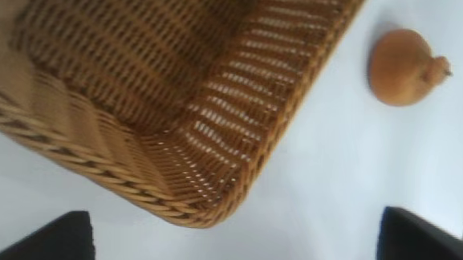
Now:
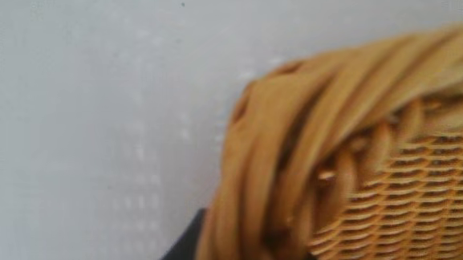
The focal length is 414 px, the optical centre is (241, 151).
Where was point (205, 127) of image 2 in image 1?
out of view
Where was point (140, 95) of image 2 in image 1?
out of view
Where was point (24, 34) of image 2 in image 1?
out of view
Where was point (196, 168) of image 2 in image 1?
out of view
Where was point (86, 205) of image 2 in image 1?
out of view
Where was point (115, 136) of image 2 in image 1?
out of view
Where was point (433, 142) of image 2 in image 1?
out of view
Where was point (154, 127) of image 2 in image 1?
out of view
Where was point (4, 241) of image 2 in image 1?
out of view
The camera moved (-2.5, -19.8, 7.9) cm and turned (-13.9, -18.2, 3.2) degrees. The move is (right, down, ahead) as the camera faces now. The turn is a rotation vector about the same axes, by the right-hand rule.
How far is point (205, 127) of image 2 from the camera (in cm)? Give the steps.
Same point in image 1: out of view, so can't triangulate
Depth by eye ≈ 15.6 cm
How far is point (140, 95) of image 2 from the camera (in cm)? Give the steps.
Same point in image 1: out of view, so can't triangulate
Depth by eye ≈ 14.3 cm
